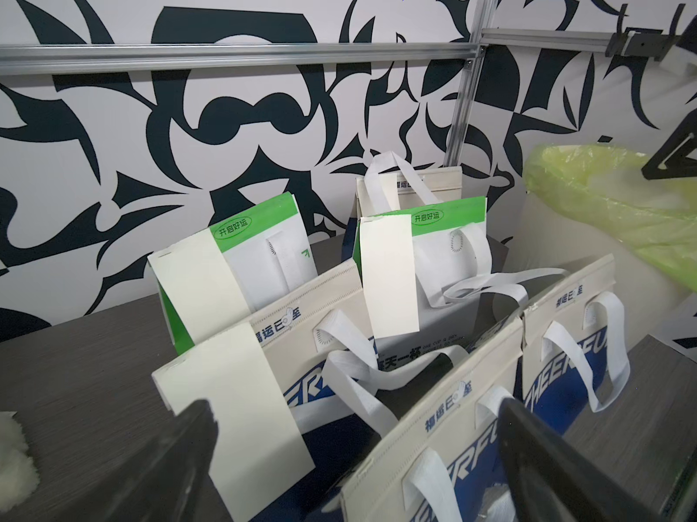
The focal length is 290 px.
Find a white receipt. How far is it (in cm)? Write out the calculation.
Pixel: (389, 278)
Edges: (384, 216), (393, 334)
Size in the image = √((393 − 384)² + (334 − 216)²) = 118 px
Physical size ≈ 13.6 cm
Depth = focal length × physical size / size in the image = 290 × 13.6 / 118 = 33.4 cm
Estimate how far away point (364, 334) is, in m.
0.320
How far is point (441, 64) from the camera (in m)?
0.768
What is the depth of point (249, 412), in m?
0.227
